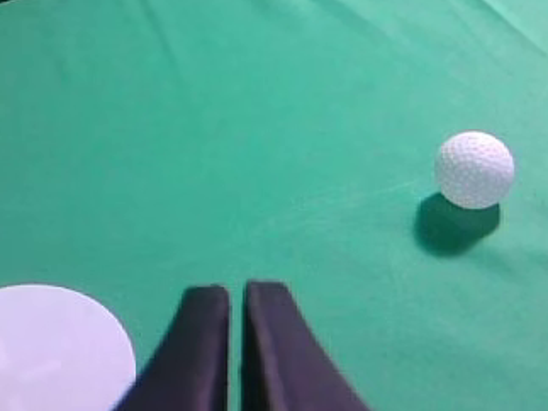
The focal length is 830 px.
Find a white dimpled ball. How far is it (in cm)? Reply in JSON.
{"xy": [474, 165], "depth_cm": 42.6}
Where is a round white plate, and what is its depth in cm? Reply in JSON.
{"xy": [11, 377], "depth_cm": 39.3}
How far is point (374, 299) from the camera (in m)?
0.410
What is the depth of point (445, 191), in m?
0.441
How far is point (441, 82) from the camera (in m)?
0.539
